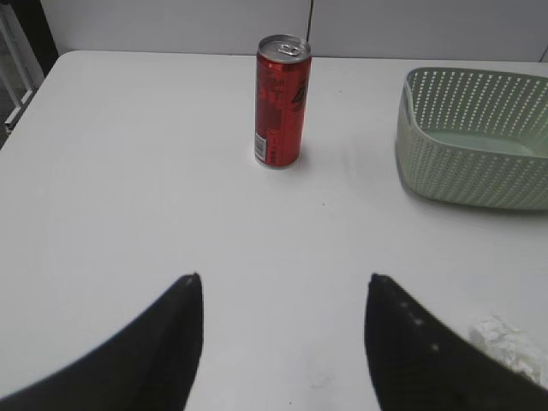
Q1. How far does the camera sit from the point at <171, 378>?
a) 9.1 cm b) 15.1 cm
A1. a

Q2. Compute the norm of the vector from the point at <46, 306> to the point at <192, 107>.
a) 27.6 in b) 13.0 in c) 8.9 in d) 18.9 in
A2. b

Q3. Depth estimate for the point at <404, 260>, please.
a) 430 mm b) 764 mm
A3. a

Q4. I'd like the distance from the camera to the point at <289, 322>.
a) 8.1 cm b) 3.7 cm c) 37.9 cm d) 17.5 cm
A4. c

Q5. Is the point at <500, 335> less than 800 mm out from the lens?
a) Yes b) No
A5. a

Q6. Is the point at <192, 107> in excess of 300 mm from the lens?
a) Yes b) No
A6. a

